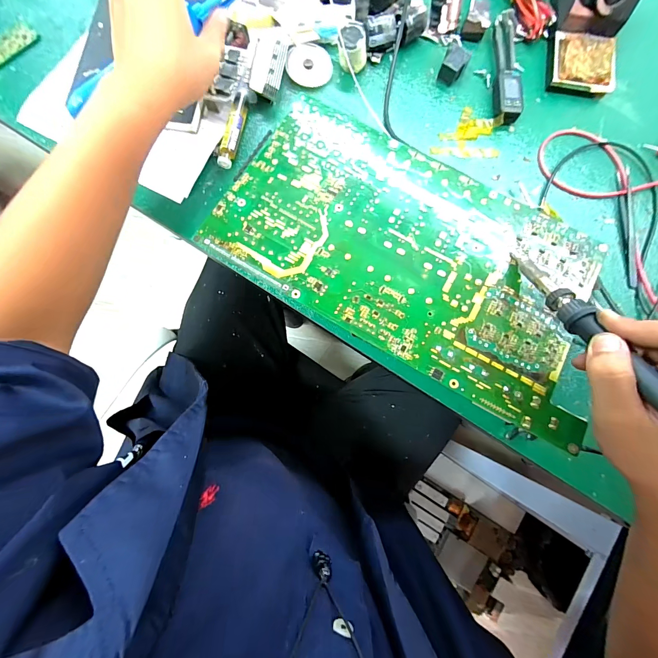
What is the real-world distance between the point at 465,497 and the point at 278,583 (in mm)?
839

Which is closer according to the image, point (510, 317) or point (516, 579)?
point (510, 317)

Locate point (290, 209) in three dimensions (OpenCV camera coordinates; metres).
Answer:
(-0.037, -0.114, 0.295)

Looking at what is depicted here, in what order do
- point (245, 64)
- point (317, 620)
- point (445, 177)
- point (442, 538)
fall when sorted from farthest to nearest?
1. point (442, 538)
2. point (245, 64)
3. point (445, 177)
4. point (317, 620)

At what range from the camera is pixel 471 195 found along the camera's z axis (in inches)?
11.86

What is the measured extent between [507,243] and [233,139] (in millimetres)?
303

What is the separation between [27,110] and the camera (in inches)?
13.58

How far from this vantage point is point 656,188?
354 millimetres

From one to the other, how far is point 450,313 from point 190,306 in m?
0.448

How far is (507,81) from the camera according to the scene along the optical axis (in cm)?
35.2

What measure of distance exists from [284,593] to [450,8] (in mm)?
572

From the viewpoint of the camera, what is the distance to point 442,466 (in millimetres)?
851

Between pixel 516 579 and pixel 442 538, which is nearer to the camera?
pixel 442 538

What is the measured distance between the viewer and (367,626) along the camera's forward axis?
178 mm

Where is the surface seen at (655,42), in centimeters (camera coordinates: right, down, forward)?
(49.4, -43.4, 46.5)

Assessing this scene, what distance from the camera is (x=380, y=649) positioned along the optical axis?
6.77 inches

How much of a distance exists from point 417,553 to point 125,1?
0.510 metres

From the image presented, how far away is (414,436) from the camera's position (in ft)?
1.603

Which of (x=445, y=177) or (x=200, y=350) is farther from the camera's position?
(x=200, y=350)

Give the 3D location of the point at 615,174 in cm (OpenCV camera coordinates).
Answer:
(32.7, -17.6, 35.1)

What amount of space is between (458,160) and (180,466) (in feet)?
1.313

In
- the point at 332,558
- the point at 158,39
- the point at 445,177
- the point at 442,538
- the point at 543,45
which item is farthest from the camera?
the point at 442,538

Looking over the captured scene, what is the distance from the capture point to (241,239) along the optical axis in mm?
289
